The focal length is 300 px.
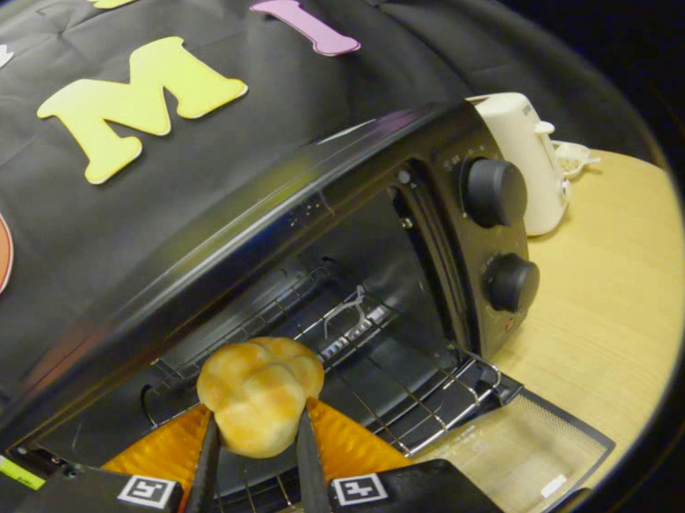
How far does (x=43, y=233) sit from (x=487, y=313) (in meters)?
0.580

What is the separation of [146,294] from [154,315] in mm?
10

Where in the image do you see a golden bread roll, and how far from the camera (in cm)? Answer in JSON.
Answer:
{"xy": [259, 393], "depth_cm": 11.2}

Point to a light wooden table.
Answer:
[613, 301]

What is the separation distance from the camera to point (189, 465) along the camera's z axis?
0.211 ft

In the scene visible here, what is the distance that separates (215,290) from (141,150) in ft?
1.512

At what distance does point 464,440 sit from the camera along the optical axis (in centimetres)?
14.9

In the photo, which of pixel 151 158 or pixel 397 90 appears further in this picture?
pixel 397 90

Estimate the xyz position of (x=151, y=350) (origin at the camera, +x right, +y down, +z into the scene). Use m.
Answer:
(-0.055, 0.031, 0.070)

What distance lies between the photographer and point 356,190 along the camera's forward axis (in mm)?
97

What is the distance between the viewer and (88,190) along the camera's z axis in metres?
0.335

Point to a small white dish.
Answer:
(572, 160)

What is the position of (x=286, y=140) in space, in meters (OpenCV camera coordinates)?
(-0.084, -0.234, 0.479)

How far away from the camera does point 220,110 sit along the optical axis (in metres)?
0.431

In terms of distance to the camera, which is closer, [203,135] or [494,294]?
[494,294]

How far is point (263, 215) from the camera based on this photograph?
85 mm

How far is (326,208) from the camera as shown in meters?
0.092

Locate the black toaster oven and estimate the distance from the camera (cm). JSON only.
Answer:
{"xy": [232, 256], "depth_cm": 7.9}

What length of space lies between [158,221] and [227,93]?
11.81 inches

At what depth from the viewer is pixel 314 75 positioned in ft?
1.655

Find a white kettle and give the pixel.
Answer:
(527, 156)

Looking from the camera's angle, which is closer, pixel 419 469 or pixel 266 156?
pixel 419 469
